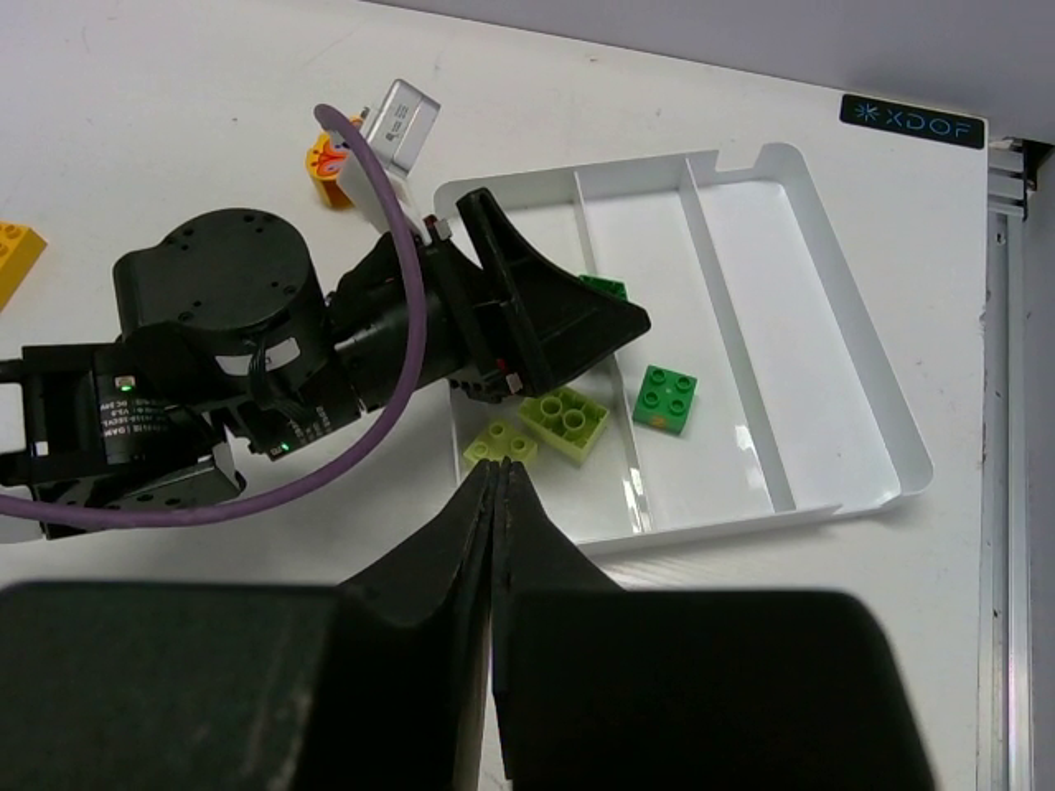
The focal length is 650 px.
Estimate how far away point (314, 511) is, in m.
0.392
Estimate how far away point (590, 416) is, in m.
0.395
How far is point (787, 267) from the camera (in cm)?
45.2
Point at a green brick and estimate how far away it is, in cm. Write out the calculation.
Position in the image: (569, 421)
Endpoints: (546, 443), (578, 393)
Apparent size = √((578 - 546)² + (443 - 393)²) = 59 px
Actual size ≈ 3.7 cm
Depth = focal length × actual size / apparent size = 650 × 3.7 / 59 = 40.8 cm
